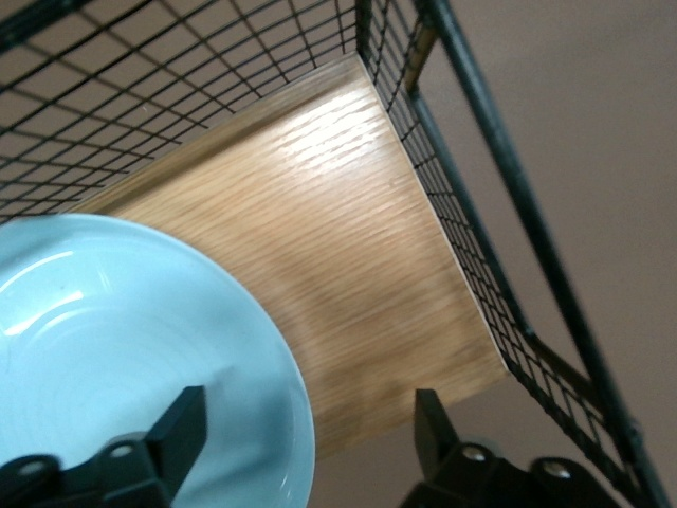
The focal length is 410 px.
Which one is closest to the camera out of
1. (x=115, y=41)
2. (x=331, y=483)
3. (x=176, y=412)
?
(x=176, y=412)

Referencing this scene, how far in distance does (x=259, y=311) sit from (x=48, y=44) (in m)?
0.320

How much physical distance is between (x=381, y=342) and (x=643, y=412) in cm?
30.3

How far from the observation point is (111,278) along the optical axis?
169mm

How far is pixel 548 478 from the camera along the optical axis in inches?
3.82

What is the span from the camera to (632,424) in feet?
0.273

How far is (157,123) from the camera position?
1.077 ft

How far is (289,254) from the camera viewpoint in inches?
6.81

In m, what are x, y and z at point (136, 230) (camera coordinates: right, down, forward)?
(-0.082, -0.010, 0.164)

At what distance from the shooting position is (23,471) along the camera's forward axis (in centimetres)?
9.9

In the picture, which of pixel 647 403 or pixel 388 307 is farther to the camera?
pixel 647 403

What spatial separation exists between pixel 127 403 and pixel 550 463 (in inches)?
6.42

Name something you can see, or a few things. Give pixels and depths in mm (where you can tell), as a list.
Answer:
- wooden board [349, 232]: 170 mm
- black wire basket [522, 202]
- light blue plate [117, 339]: 172 mm

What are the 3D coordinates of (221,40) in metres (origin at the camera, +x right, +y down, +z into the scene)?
(-0.094, -0.169, 0.319)

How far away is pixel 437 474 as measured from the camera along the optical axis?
10.0cm

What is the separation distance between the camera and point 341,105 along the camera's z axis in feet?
0.534

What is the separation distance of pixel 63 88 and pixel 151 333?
27.3 cm

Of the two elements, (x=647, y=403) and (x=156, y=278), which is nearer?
(x=156, y=278)
